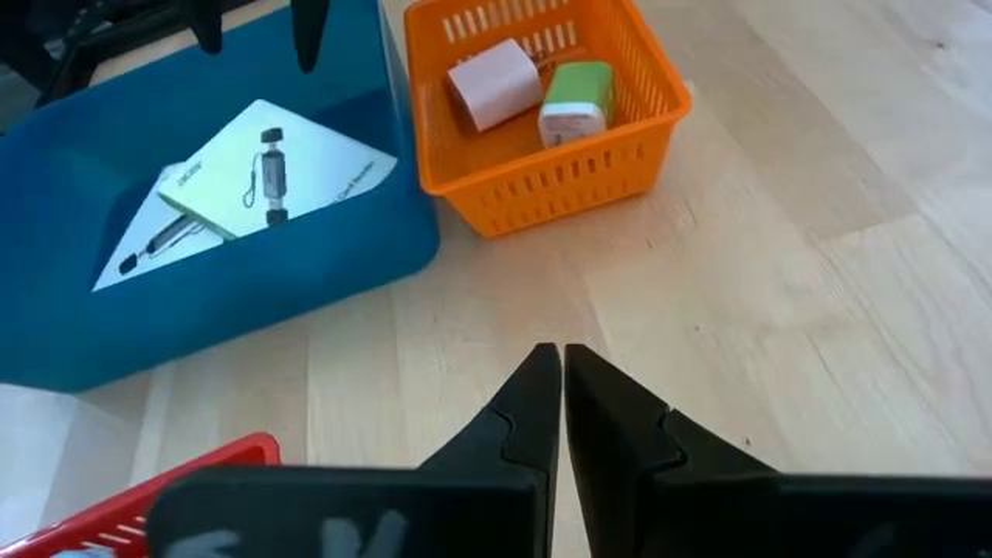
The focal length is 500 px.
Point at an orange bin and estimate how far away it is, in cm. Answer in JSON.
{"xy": [515, 185], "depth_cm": 21.5}
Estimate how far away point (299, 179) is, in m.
0.281
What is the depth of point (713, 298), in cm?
21.2
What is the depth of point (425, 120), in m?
0.236
